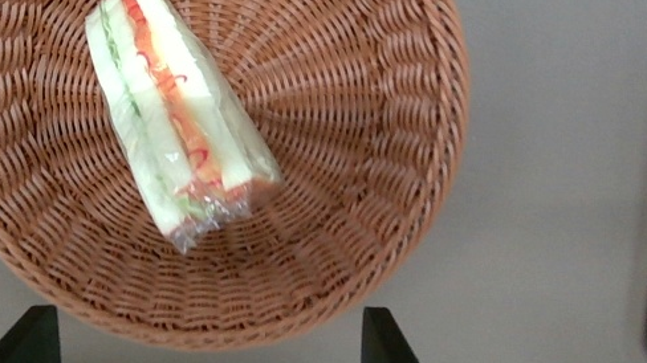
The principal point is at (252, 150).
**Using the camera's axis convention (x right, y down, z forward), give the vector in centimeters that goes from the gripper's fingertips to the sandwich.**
(-2.1, -6.5, 6.3)

